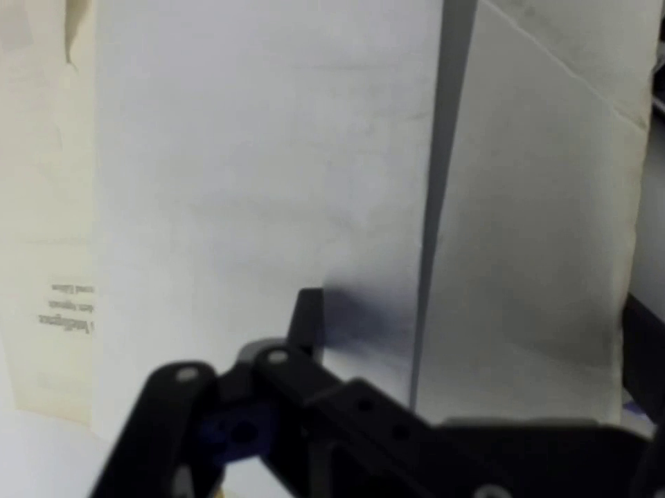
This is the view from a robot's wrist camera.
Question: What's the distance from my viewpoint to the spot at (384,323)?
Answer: ~16.4 cm

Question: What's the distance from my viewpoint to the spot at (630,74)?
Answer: ~13.6 cm

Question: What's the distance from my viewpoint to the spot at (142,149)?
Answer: ~19.7 cm

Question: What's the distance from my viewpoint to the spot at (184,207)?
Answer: ~19.0 cm

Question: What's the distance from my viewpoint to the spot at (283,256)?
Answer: ~17.2 cm

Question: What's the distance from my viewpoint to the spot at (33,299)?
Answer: ~29.5 cm

